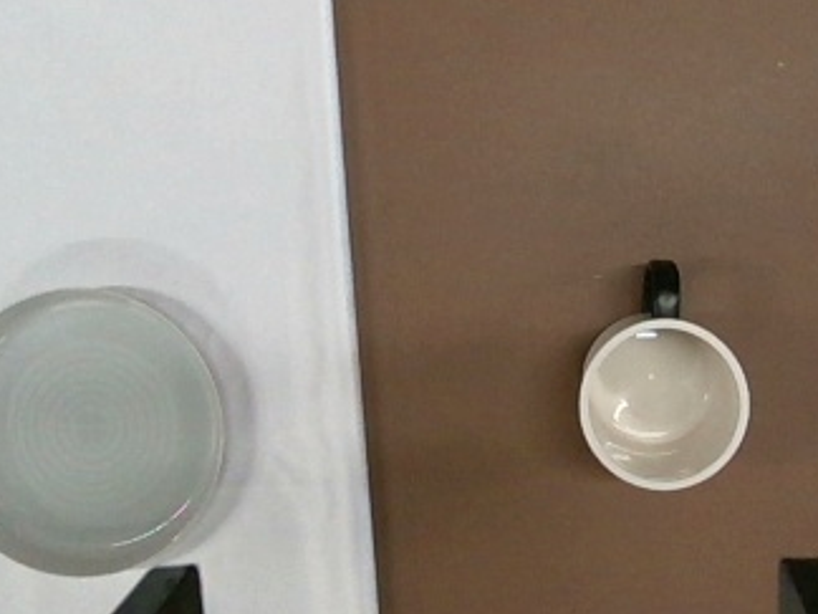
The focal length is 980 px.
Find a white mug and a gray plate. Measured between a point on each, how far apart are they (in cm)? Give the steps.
White mug: at (665, 405), depth ≈ 61.9 cm
Gray plate: at (84, 428), depth ≈ 62.4 cm
Gap across the image ≈ 37.2 cm
Depth gap = 62.4 - 61.9 = 0.5 cm
Distance = sqrt(gap across the image^2 + depth gap^2) = sqrt(37.2^2 + 0.5^2) = 37.2 cm
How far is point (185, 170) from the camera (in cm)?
62.6
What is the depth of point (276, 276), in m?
0.625
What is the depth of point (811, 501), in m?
0.622
